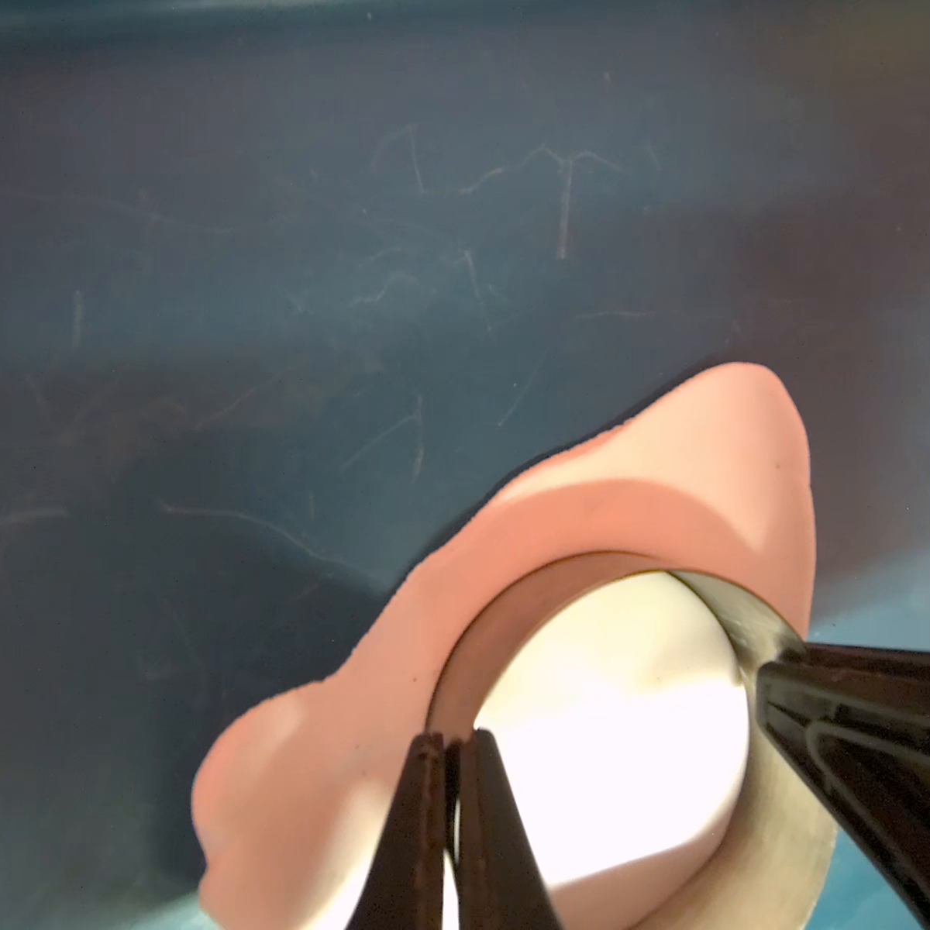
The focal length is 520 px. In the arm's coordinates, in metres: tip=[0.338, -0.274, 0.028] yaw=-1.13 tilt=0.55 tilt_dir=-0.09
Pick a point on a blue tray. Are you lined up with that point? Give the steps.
Blue tray: at (160, 315)
Spot straight below the gripper: (440, 733)
Error right in the image ≈ -0.050 m
Error up in the image ≈ 0.074 m
Image right, in the arm's axes = (cos(yaw), sin(yaw)) = (cos(-1.13), sin(-1.13)) = (0.427, -0.904)
Image up, in the arm's axes = (-sin(yaw), cos(yaw)) = (0.904, 0.427)
Move = error right × image right + error up × image up = -0.050 × (0.427, -0.904) + 0.074 × (0.904, 0.427) = (0.046, 0.077) m
Target = tip + move = (0.338, -0.274) + (0.046, 0.077) = (0.384, -0.197) m
Length of the move = √(0.046² + 0.077²) = 0.090 m
Lined up (within 0.02 m)? 0.090 ≥ 0.02, so no
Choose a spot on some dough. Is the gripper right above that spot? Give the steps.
Dough: at (687, 489)
Spot straight below the gripper: (440, 733)
Error right in the image ≈ 0.059 m
Error up in the image ≈ 0.044 m
Image right, in the arm's axes = (cos(yaw), sin(yaw)) = (cos(-1.13), sin(-1.13)) = (0.427, -0.904)
Image up, in the arm's axes = (-sin(yaw), cos(yaw)) = (0.904, 0.427)
Move = error right × image right + error up × image up = 0.059 × (0.427, -0.904) + 0.044 × (0.904, 0.427) = (0.065, -0.035) m
Target = tip + move = (0.338, -0.274) + (0.065, -0.035) = (0.403, -0.309) m
Length of the move = √(0.065² + (-0.035)²) = 0.074 m
Lined up (within 0.02 m)? 0.074 ≥ 0.02, so no
